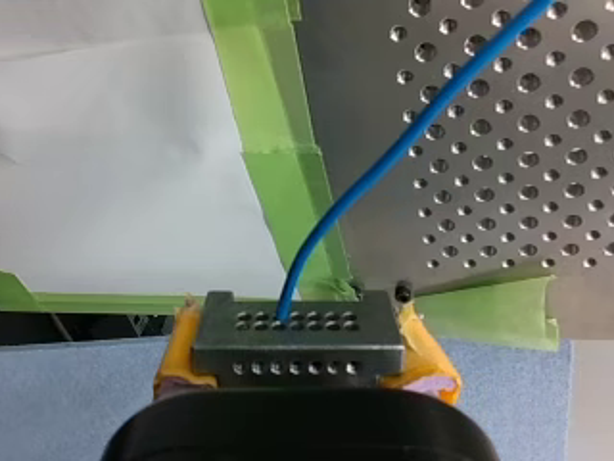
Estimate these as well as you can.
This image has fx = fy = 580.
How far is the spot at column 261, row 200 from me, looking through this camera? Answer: 13.2 in
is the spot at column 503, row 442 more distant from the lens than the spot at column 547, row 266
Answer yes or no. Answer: yes
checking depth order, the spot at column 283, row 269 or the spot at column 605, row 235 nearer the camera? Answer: the spot at column 605, row 235
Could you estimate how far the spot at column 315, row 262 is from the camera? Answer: 14.4 in
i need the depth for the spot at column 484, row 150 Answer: 11.1 in
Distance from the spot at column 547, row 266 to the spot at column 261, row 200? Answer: 6.4 in
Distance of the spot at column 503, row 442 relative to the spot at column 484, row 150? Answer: 11.1 in
